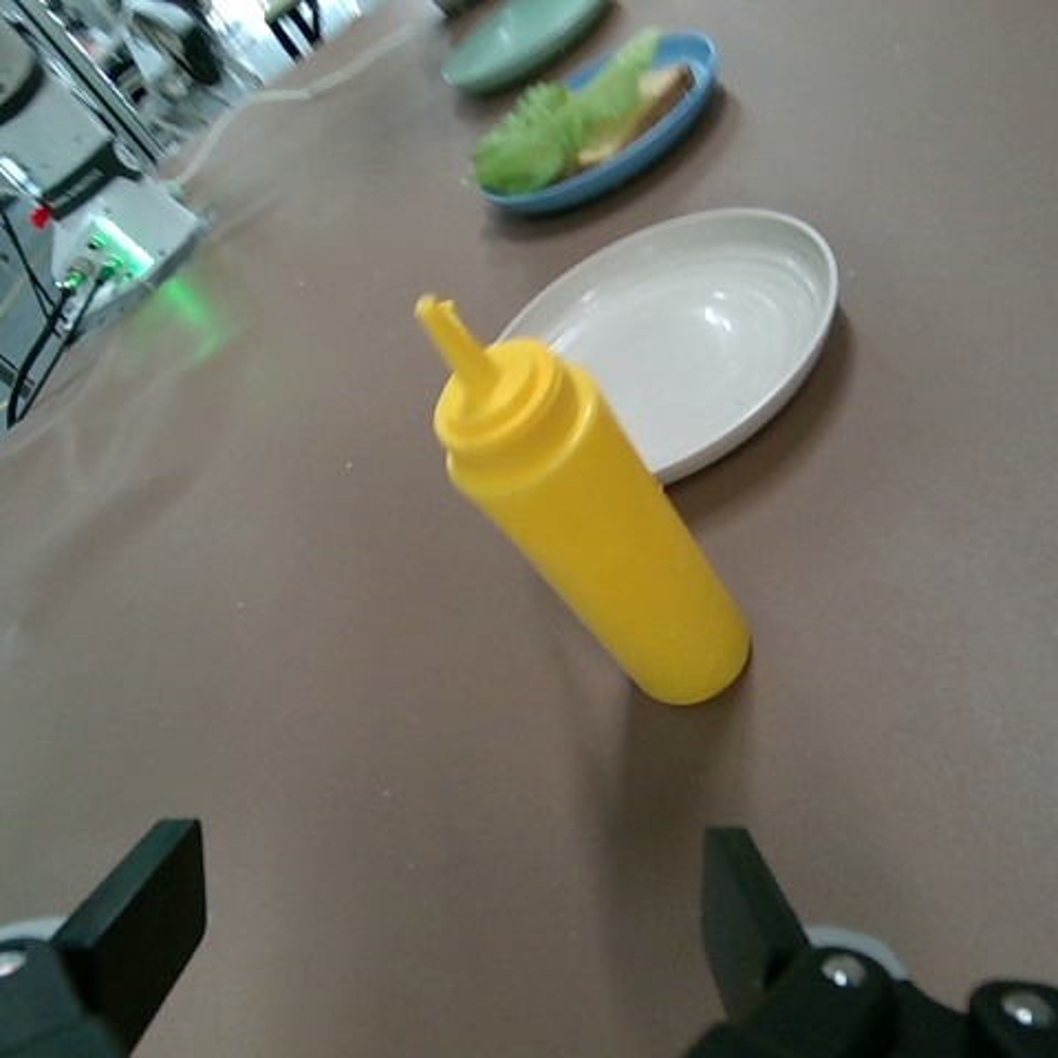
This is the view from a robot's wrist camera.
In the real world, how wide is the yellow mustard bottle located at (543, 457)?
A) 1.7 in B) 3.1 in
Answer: A)
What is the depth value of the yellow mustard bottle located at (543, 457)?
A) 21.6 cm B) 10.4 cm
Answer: A)
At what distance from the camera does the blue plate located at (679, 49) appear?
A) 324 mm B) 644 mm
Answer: B)
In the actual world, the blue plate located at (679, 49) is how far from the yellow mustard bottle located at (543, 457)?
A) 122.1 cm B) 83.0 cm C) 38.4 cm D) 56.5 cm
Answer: D)
